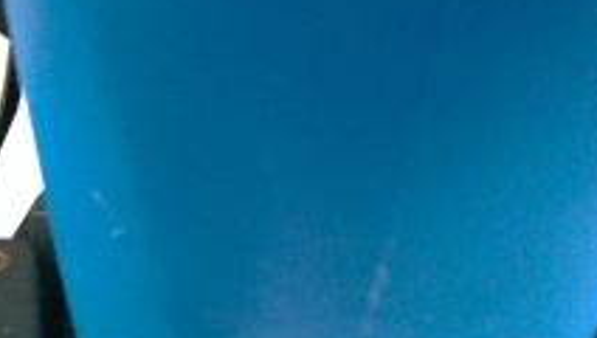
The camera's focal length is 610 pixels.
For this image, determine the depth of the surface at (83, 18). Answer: 4.0 centimetres
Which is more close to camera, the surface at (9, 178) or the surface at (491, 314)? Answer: The surface at (491, 314)
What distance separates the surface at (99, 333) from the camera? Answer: 6.5 centimetres
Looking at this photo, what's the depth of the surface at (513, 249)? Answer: 5.4 centimetres
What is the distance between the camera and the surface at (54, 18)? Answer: 4.1 centimetres
